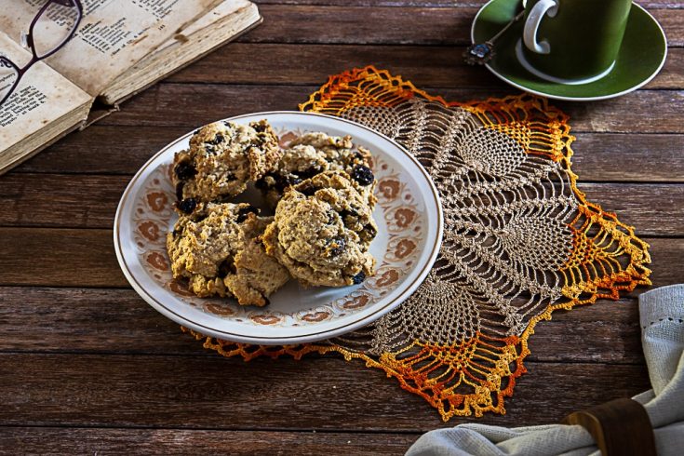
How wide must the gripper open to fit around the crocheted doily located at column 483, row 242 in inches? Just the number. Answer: 11.6
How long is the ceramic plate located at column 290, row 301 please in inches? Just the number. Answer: 7.8
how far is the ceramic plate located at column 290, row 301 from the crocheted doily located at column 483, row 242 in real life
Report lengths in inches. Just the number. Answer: 5.4
